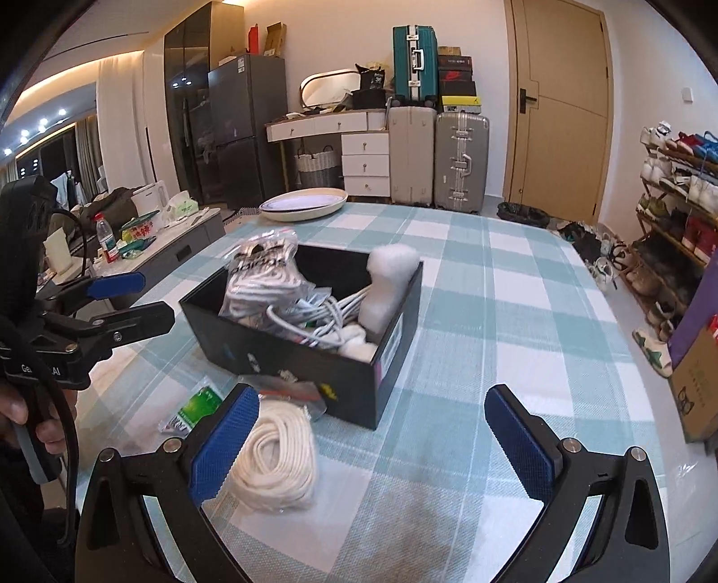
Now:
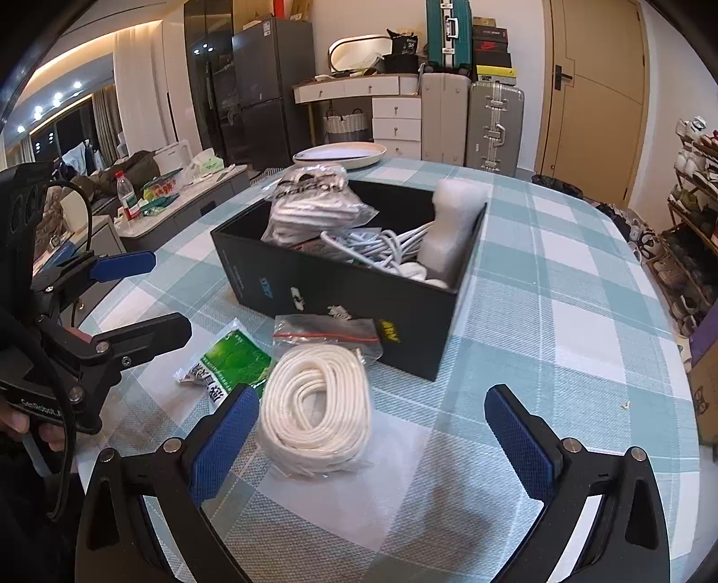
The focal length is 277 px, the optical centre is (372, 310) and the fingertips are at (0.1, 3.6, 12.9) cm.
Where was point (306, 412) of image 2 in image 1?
[264, 458]
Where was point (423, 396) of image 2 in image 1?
[365, 443]
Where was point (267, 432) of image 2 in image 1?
[234, 477]
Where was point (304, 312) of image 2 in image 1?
[261, 374]
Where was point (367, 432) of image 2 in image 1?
[313, 476]
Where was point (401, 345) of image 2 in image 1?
[340, 402]
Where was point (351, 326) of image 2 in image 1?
[298, 387]
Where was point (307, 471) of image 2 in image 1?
[266, 506]
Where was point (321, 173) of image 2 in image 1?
[272, 243]
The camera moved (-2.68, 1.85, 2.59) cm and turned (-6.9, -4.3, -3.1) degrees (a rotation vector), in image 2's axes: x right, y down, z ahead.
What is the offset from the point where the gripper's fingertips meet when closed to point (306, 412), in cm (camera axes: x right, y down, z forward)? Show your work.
In image 1: (264, 458)
Lens distortion: too large to triangulate
Depth by eye ≈ 14.4 cm
Right of the camera ≈ -3.7 cm
Down from the camera ≈ 5.7 cm
From the fingertips = (right, down, depth) - fingertips = (-3.7, 5.7, 14.4) - (0.1, 3.6, 12.9) = (-3.8, 2.1, 1.5) cm
Between the fingers? no
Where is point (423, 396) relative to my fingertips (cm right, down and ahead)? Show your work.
In image 1: (365, 443)
Lens distortion: too large to triangulate
Depth by eye ≈ 16.1 cm
Right of the camera ≈ 3.1 cm
Down from the camera ≈ 5.2 cm
From the fingertips = (right, down, depth) - fingertips = (3.1, 5.2, 16.1) - (0.1, 3.6, 12.9) = (3.0, 1.6, 3.2) cm
Between the fingers? no
